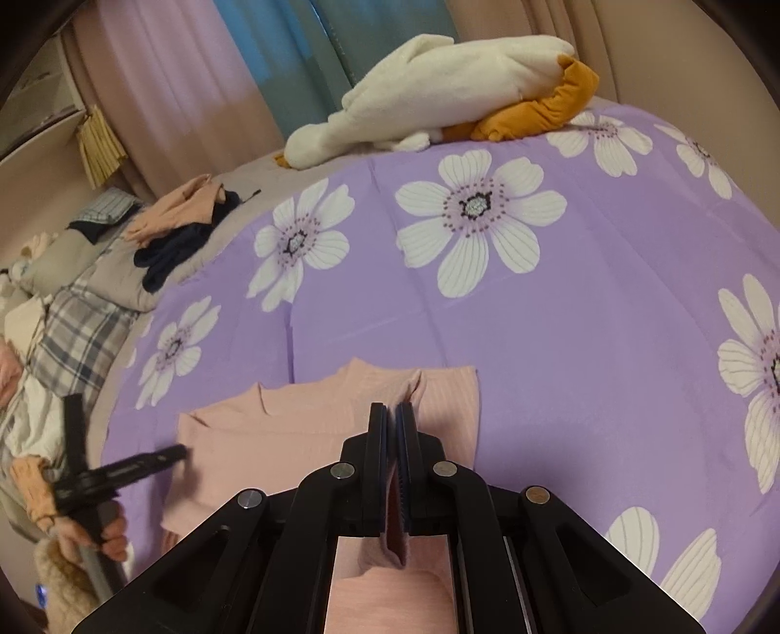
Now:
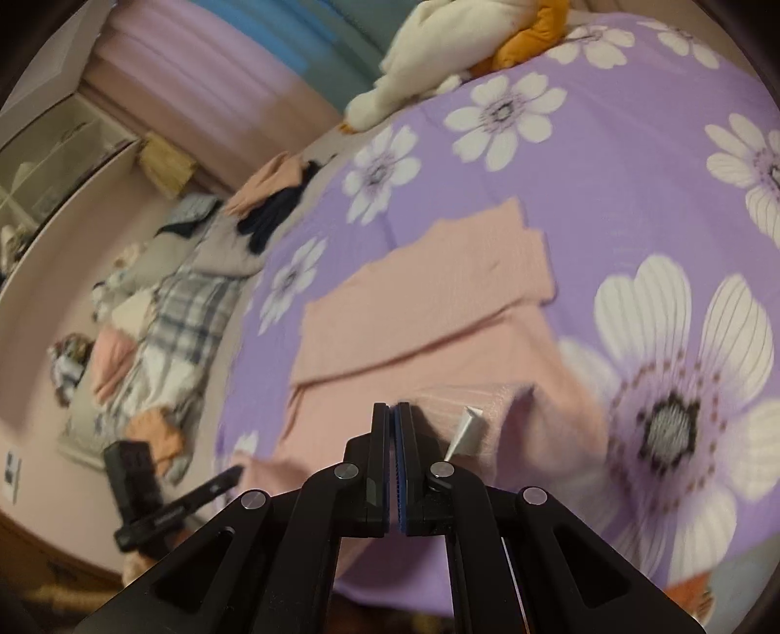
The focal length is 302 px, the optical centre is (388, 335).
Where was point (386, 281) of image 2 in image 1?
[276, 430]
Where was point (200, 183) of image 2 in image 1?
[125, 177]
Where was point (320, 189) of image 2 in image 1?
[229, 236]
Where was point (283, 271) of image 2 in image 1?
[171, 330]
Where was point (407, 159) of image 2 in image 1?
[334, 233]
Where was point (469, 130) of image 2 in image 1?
[425, 218]
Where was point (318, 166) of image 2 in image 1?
[237, 202]
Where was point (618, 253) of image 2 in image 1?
[594, 499]
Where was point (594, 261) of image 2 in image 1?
hidden
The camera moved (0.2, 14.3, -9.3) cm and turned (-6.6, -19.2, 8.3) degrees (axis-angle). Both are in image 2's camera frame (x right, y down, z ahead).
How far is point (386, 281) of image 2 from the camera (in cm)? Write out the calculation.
Match in image 1: (276, 430)
Lens distortion: too large to triangulate
Estimated depth ≈ 40.1 cm
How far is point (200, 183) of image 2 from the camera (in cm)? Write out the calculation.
Match in image 1: (125, 177)
Lens distortion: too large to triangulate
Estimated depth ≈ 139.9 cm
